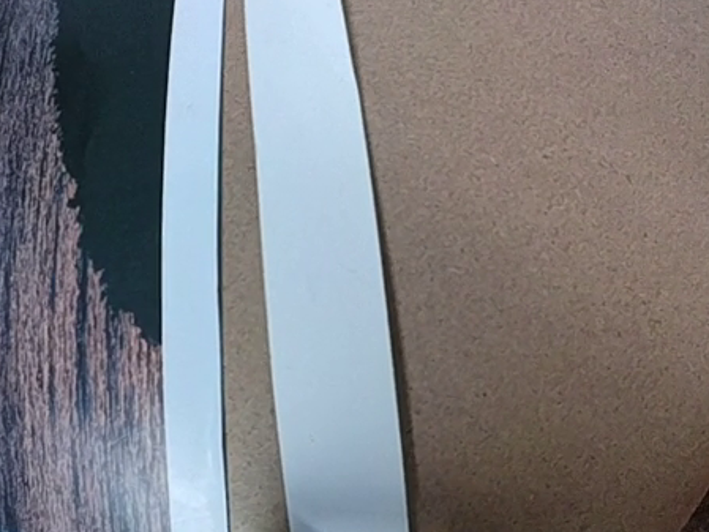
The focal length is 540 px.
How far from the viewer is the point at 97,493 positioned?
0.387 ft

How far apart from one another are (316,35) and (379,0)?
0.67 inches

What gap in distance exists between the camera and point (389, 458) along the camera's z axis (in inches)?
3.92

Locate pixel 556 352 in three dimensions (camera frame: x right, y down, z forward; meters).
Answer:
(0.037, 0.015, 0.094)

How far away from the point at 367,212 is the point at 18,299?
10.5 centimetres

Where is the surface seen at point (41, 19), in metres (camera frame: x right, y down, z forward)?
(-0.106, -0.088, 0.153)

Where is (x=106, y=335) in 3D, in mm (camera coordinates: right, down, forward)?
(-61, 17, 124)

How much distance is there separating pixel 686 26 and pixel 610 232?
5.2cm

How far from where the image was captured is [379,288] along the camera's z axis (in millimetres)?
105

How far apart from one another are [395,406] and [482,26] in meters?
0.08

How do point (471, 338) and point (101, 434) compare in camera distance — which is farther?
point (101, 434)

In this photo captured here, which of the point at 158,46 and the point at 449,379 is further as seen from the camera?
the point at 158,46

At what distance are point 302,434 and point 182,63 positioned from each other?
3.79 inches

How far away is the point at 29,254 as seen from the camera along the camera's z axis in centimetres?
13.6

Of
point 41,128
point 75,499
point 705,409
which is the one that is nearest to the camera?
point 705,409

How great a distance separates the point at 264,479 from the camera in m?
0.11

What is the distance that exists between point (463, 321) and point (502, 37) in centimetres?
6.1

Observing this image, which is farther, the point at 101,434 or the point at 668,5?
the point at 101,434

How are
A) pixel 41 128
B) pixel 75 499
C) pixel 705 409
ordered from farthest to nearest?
pixel 41 128 > pixel 75 499 > pixel 705 409

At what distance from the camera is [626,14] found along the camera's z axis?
10.0 centimetres

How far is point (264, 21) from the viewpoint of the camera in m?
0.12

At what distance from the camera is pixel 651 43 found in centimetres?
9.8

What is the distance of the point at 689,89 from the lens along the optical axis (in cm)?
9.4
